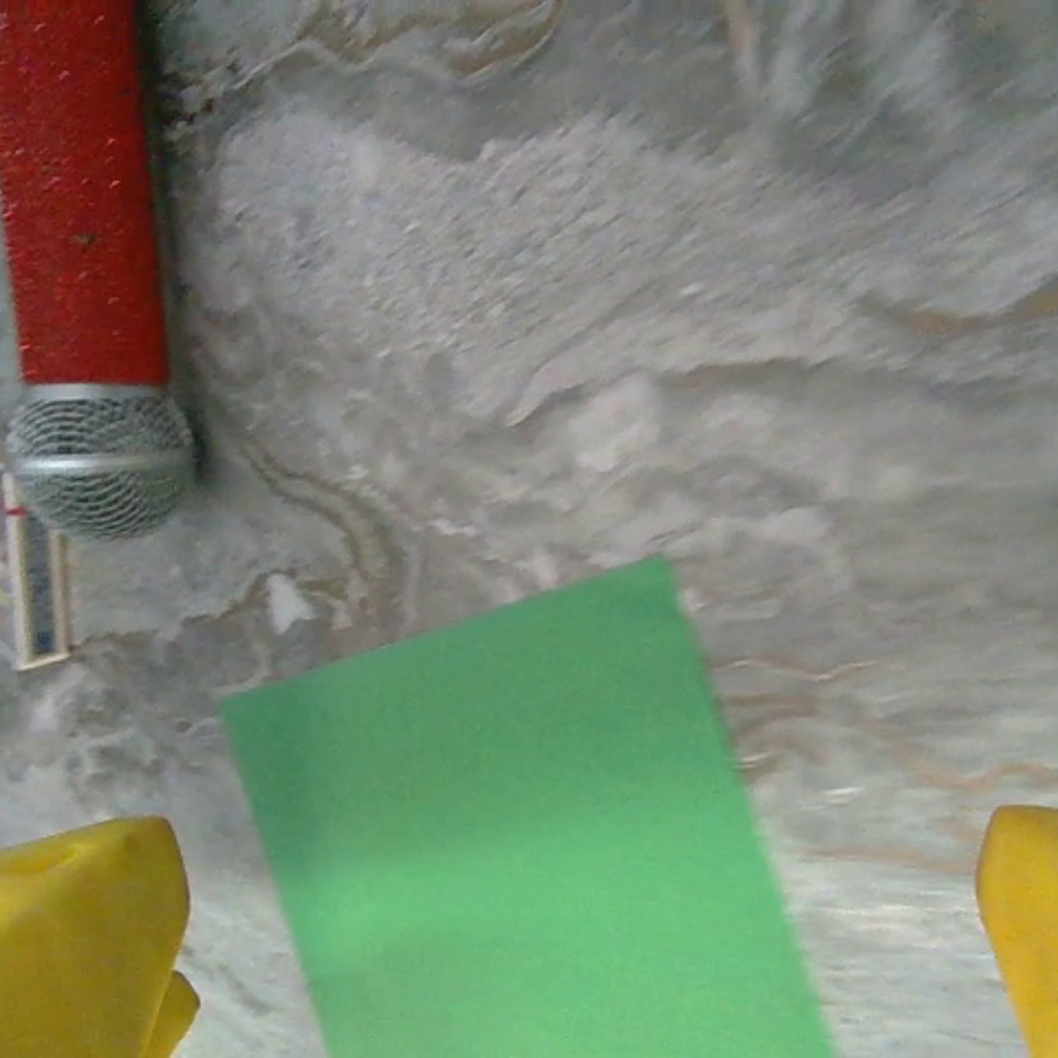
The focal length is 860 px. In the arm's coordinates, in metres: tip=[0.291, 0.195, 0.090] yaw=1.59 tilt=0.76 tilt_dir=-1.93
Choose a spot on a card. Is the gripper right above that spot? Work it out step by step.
Card: pixel (18, 580)
Spot straight below the gripper: (866, 670)
Offset right in the picture: about -0.335 m
Offset up in the picture: about -0.026 m, ignoring height (the point only appears above the landing spot because of the viewpoint)
Picture right, in the arm's axes = (cos(yaw), sin(yaw)) = (cos(1.59), sin(1.59)) = (-0.019, 1.000)
Picture up, in the arm's axes = (-sin(yaw), cos(yaw)) = (-1.000, -0.019)
Move = offset right * picture right + offset up * picture up = -0.335 * (-0.019, 1.000) + (-0.026) * (-1.000, -0.019) = (0.032, -0.335) m
New position = tip + move = (0.291, 0.195) + (0.032, -0.335) = (0.323, -0.140) m
Distance to move = sqrt(0.032^2 + (-0.335)^2) = 0.337 m
Lined up (within 0.02 m)? 0.337 >= 0.02, so no
